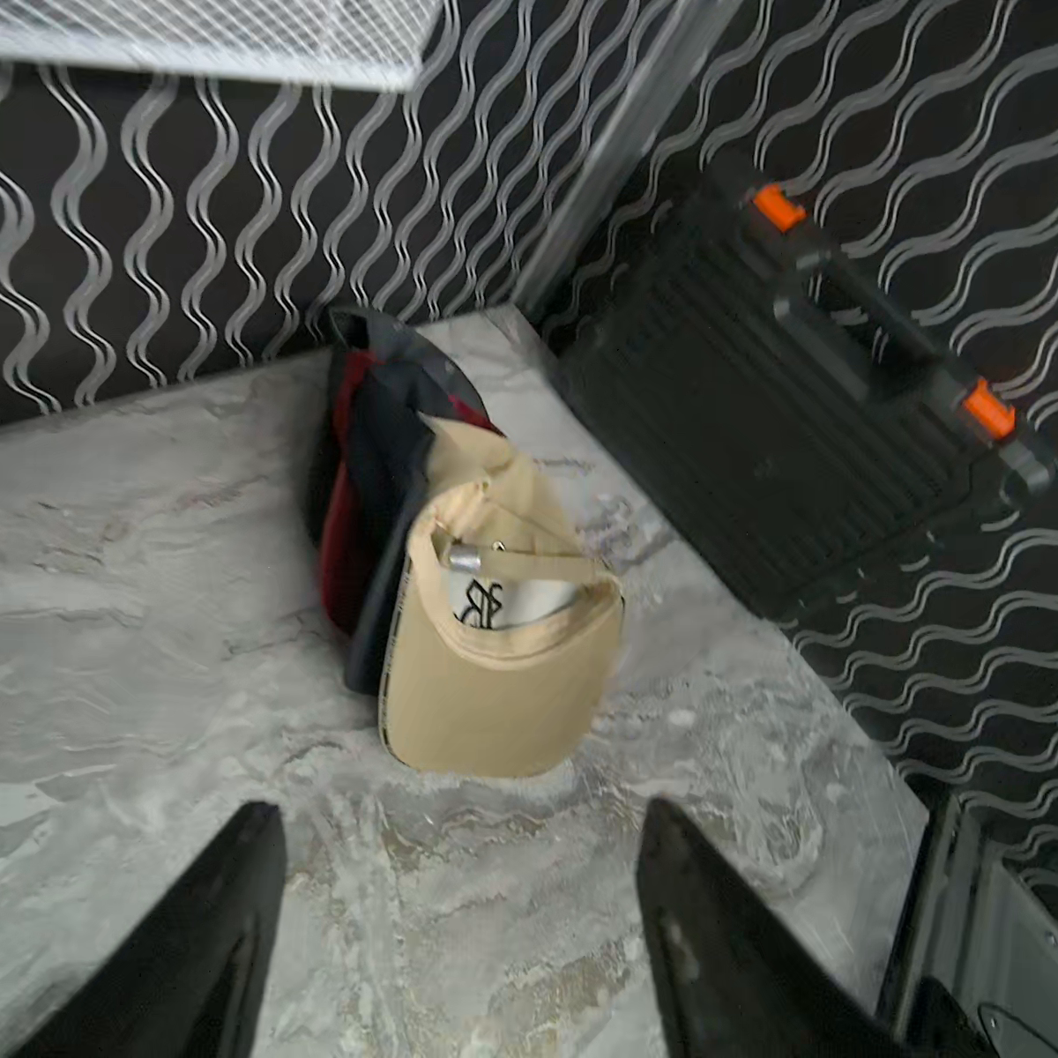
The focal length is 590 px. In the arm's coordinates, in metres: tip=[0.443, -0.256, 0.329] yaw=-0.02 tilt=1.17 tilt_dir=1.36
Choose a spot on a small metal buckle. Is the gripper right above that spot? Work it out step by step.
Small metal buckle: at (465, 557)
Going straight down, the gripper lands at: (227, 942)
Gap right in the picture ≈ 0.102 m
Gap up in the picture ≈ 0.208 m
Picture right, in the arm's axes = (cos(yaw), sin(yaw)) = (cos(-0.02), sin(-0.02)) = (1.000, -0.020)
Picture up, in the arm's axes = (-sin(yaw), cos(yaw)) = (0.020, 1.000)
Move = gap right × picture right + gap up × picture up = 0.102 × (1.000, -0.020) + 0.208 × (0.020, 1.000) = (0.106, 0.206) m
Target = tip + move = (0.443, -0.256) + (0.106, 0.206) = (0.549, -0.050) m
Length of the move = √(0.106² + 0.206²) = 0.232 m
Lined up (within 0.02 m)? 0.232 ≥ 0.02, so no
